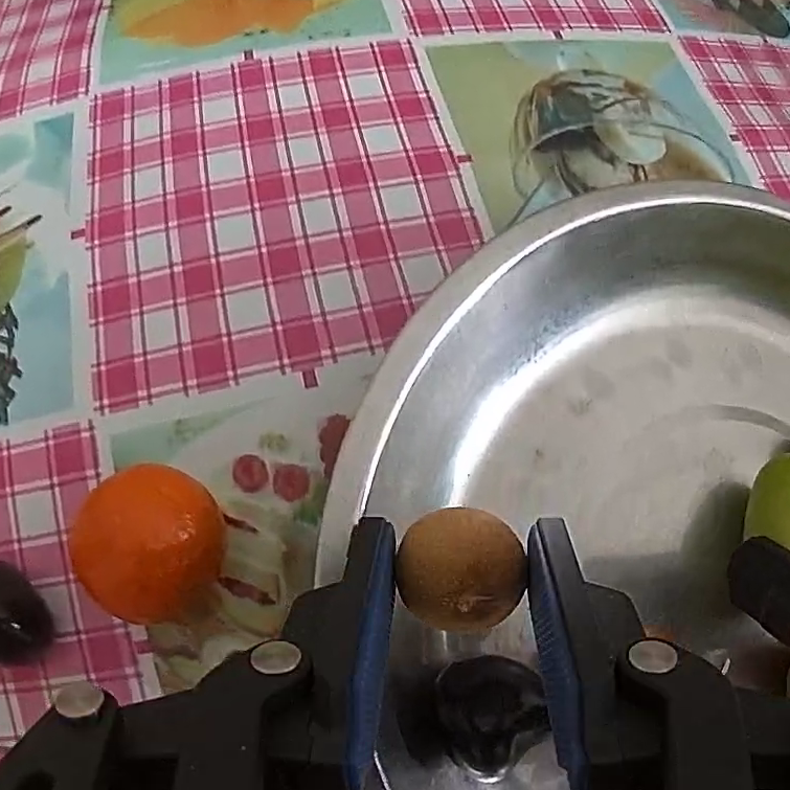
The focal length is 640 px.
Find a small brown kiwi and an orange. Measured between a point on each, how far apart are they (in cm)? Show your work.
Small brown kiwi: at (459, 567), depth ≈ 11.2 cm
Orange: at (145, 539), depth ≈ 11.8 cm
Gap in the image plane ≈ 6.4 cm
Depth gap = 11.8 - 11.2 = 0.6 cm
Distance = √(gap in the image plane² + depth gap²) = √(6.4² + 0.6²) = 6.4 cm
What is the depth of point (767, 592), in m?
0.132
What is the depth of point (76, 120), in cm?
18.8
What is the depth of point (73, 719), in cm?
6.1
